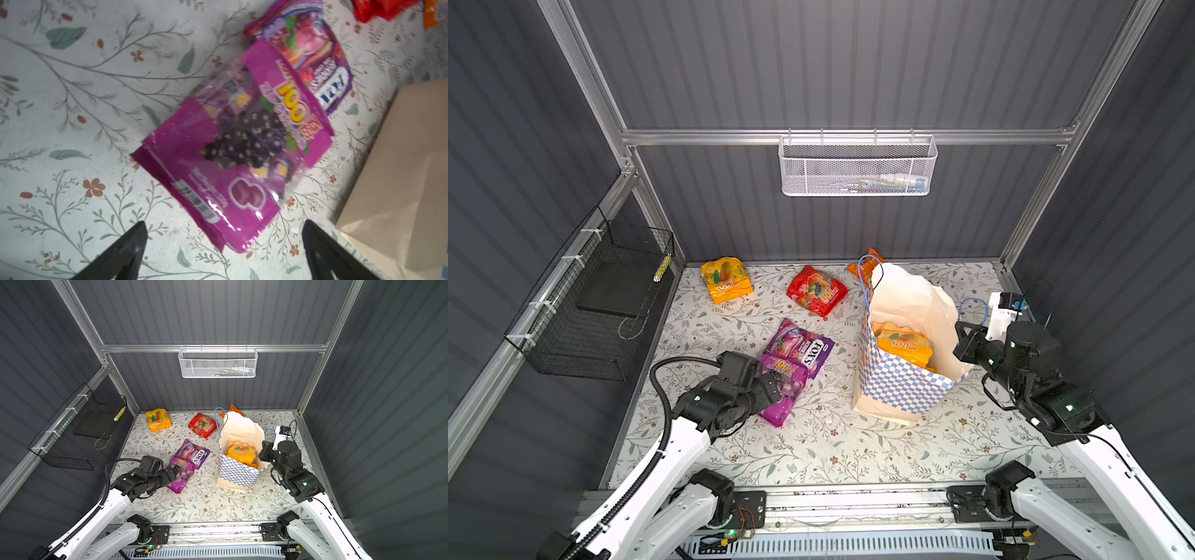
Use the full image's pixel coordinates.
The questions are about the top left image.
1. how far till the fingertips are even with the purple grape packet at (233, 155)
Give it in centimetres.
5.5 cm
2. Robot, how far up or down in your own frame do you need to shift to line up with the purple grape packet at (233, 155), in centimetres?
1.6 cm up
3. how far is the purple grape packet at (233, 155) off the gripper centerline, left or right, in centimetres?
0.9 cm to the right
